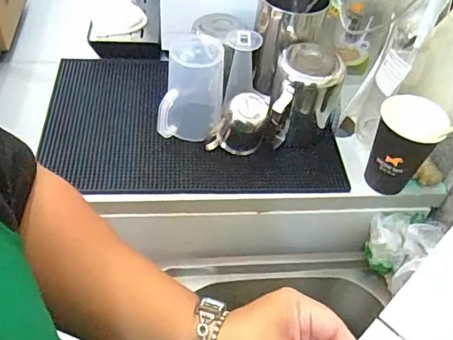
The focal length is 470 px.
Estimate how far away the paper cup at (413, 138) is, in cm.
63.9
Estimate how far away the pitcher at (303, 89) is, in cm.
67.8
